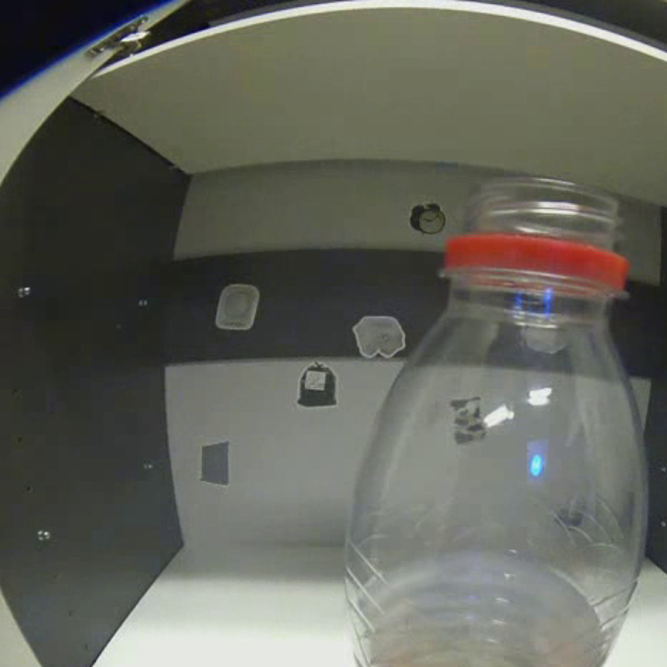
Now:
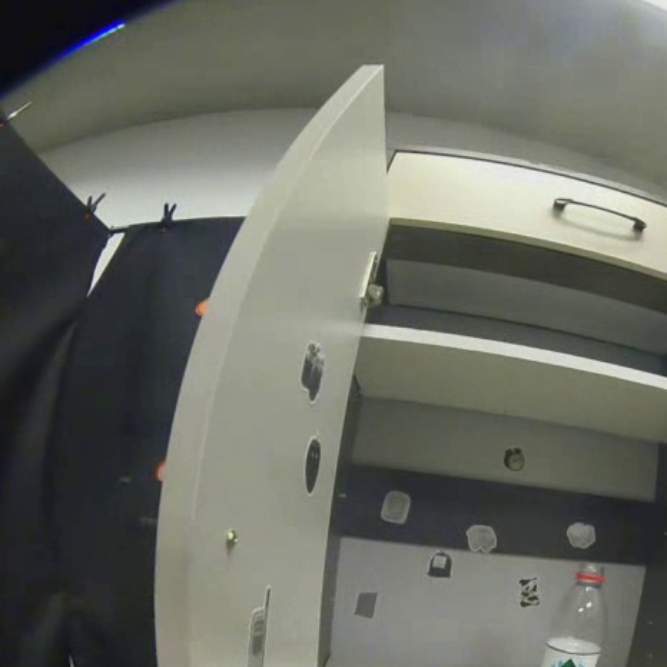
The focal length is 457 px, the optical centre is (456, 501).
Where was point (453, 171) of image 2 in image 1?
out of view
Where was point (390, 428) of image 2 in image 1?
[228, 205]
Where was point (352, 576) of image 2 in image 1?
[189, 421]
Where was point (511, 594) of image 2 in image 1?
[439, 424]
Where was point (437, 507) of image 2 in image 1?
[303, 299]
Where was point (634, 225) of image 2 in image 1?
out of view
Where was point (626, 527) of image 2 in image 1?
[617, 315]
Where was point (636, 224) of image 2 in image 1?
out of view
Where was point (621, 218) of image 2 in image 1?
out of view
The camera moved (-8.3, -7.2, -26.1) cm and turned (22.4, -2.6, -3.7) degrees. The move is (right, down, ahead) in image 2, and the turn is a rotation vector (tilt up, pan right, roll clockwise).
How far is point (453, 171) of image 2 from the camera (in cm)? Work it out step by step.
Same point in image 1: out of view, so can't triangulate
Depth by eye: about 40.6 cm
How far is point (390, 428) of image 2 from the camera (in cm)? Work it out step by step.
Same point in image 1: (228, 205)
Lens distortion: too large to triangulate
Depth by eye: about 67.1 cm
